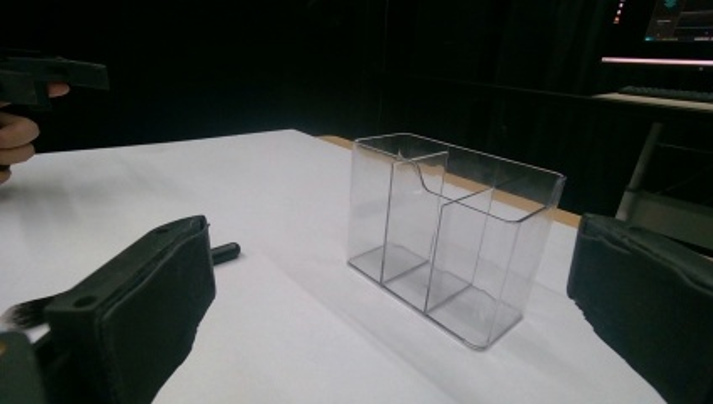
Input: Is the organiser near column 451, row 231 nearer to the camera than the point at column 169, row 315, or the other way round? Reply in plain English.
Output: It's the point at column 169, row 315.
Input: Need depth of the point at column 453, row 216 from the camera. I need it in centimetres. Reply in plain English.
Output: The camera is 20.6 centimetres from the point at column 453, row 216.
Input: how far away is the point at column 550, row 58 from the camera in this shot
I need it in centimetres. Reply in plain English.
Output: 173.7 centimetres from the camera.
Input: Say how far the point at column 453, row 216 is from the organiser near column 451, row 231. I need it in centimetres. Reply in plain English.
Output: It comes to 0.9 centimetres.
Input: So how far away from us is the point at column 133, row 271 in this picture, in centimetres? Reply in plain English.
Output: Roughly 6.2 centimetres.
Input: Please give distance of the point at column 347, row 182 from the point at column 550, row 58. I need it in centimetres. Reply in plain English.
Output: roughly 170.3 centimetres
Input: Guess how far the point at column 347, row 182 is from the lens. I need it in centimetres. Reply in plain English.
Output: Looks like 48.3 centimetres.
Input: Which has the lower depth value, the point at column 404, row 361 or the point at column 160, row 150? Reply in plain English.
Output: It looks like the point at column 404, row 361 is nearer.
